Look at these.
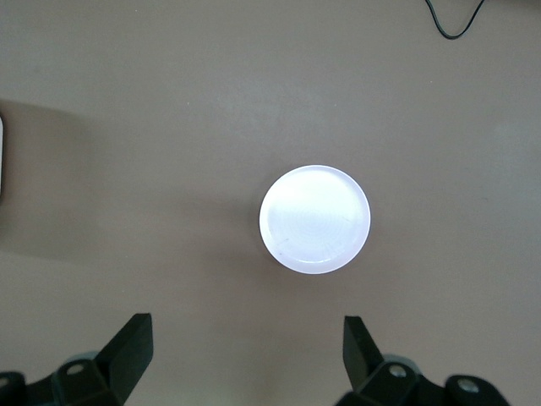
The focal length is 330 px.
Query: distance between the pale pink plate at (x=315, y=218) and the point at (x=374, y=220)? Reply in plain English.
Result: Taking depth into account, the pale pink plate at (x=315, y=218) and the point at (x=374, y=220) are 10.4 cm apart.
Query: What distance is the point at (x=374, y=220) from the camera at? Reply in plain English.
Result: The camera is separated from the point at (x=374, y=220) by 56.1 cm.
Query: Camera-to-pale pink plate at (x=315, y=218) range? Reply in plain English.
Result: By my estimate, the pale pink plate at (x=315, y=218) is 55.6 cm from the camera.
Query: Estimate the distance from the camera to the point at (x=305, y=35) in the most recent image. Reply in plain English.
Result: The distance between the camera and the point at (x=305, y=35) in the most recent image comes out to 51.8 cm.
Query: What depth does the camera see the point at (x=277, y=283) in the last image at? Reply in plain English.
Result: The range from the camera to the point at (x=277, y=283) in the last image is 57.8 cm.
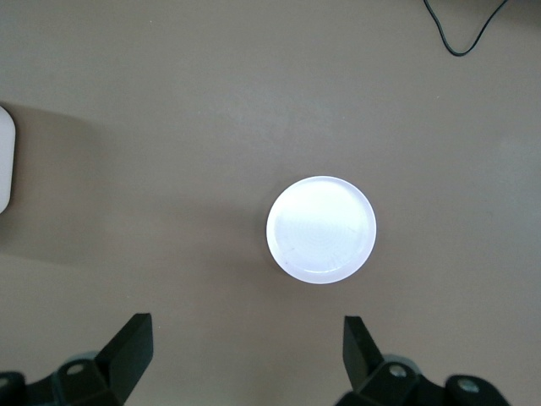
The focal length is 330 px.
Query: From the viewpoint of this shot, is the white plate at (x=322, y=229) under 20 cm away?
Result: no
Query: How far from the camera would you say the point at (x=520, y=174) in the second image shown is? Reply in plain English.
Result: The point at (x=520, y=174) in the second image shown appears at a camera distance of 55.4 cm.
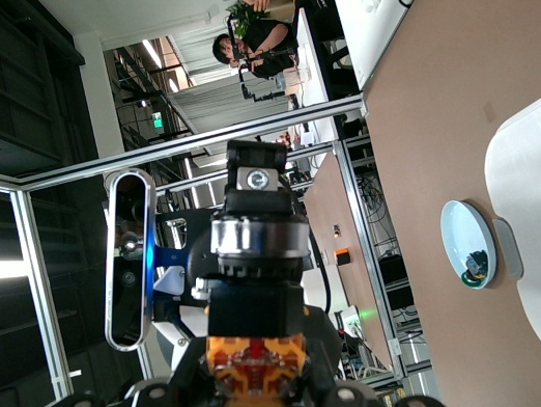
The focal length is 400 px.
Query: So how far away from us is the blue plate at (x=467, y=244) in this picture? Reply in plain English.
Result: By my estimate, the blue plate at (x=467, y=244) is 79.3 cm from the camera.
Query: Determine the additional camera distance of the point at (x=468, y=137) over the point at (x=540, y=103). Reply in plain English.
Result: Along the optical axis, the point at (x=468, y=137) is offset behind the point at (x=540, y=103) by 41.4 cm.
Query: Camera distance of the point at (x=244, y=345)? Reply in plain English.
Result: The distance from the camera to the point at (x=244, y=345) is 13.1 cm.
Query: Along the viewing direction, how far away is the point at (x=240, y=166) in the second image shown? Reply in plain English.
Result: Measured from the camera, the point at (x=240, y=166) in the second image shown is 55.3 cm away.
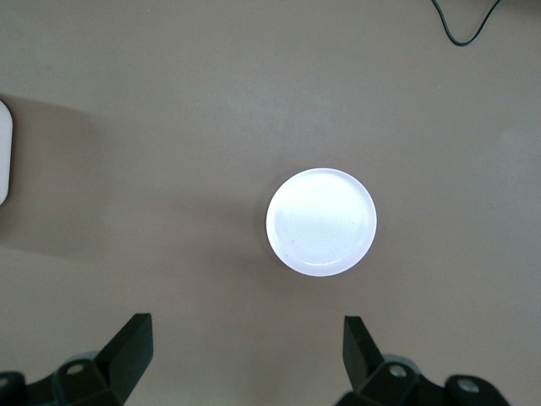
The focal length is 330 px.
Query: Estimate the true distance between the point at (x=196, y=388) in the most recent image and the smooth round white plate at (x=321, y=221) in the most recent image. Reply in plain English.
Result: Measured point to point, the point at (x=196, y=388) in the most recent image and the smooth round white plate at (x=321, y=221) in the most recent image are 38.9 cm apart.
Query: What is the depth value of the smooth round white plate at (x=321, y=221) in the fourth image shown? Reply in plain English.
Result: Relative to the camera, the smooth round white plate at (x=321, y=221) in the fourth image shown sits at a depth of 55.9 cm.
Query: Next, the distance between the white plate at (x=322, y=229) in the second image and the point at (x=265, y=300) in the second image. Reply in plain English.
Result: The estimated distance from the point at (x=265, y=300) in the second image to the white plate at (x=322, y=229) in the second image is 16.2 cm.
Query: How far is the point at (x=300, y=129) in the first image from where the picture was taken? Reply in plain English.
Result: The point at (x=300, y=129) in the first image is at a depth of 53.9 cm.
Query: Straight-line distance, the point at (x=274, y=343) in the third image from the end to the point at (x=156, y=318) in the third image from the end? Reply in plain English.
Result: As the crow flies, the point at (x=274, y=343) in the third image from the end to the point at (x=156, y=318) in the third image from the end is 21.7 cm.
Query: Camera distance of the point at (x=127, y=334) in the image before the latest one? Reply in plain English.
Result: Measured from the camera, the point at (x=127, y=334) in the image before the latest one is 26.4 cm away.
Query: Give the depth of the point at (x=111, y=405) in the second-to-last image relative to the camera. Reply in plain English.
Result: Relative to the camera, the point at (x=111, y=405) in the second-to-last image sits at a depth of 11.5 cm.
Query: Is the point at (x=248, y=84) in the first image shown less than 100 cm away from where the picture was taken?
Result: yes
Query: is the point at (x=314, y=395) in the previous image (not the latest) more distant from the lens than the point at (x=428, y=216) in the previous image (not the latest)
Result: no
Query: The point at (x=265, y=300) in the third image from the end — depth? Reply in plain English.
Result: The camera sees the point at (x=265, y=300) in the third image from the end at a depth of 58.2 cm.
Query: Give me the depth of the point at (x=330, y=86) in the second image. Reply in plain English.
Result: Looking through the camera, the point at (x=330, y=86) in the second image is about 53.7 cm away.
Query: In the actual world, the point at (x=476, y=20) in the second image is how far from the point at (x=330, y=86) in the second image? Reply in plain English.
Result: The segment joining the point at (x=476, y=20) in the second image and the point at (x=330, y=86) in the second image has a length of 25.7 cm.
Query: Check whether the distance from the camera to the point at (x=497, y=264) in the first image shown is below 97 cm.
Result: yes
